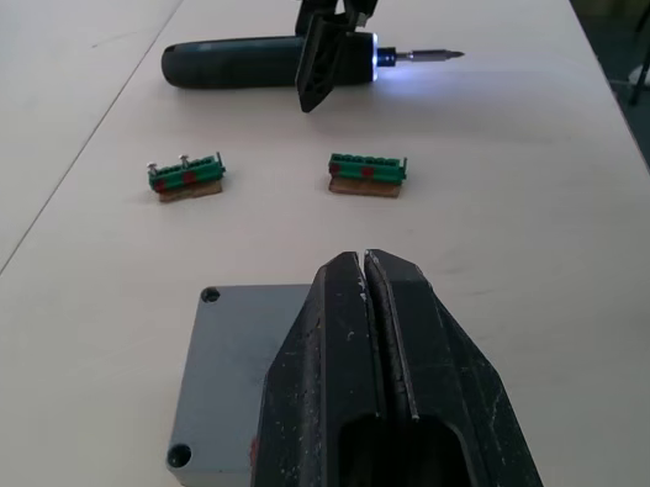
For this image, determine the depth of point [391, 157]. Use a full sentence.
Point [391, 157] sits 314 mm from the camera.
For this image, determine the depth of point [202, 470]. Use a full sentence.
Point [202, 470] sits 149 mm from the camera.
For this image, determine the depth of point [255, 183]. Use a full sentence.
Point [255, 183] sits 308 mm from the camera.
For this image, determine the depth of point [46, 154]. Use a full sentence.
Point [46, 154] sits 341 mm from the camera.
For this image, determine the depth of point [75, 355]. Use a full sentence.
Point [75, 355] sits 235 mm from the camera.
